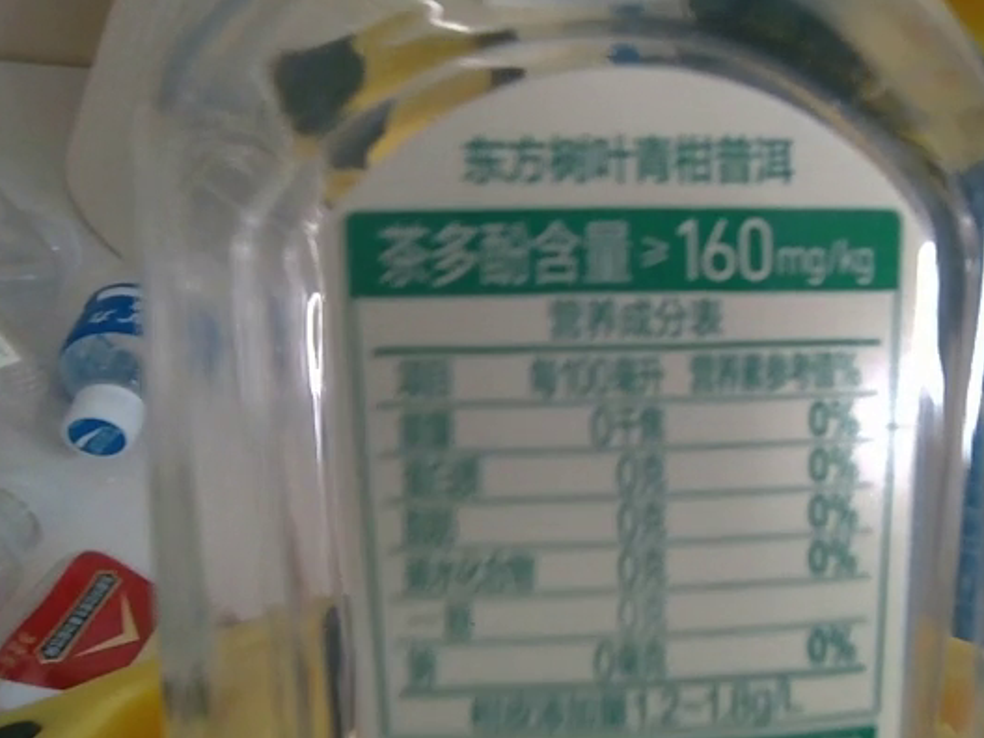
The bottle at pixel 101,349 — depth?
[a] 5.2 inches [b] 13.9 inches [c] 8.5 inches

b

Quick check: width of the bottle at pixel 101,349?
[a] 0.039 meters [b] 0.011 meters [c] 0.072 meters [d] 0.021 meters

a

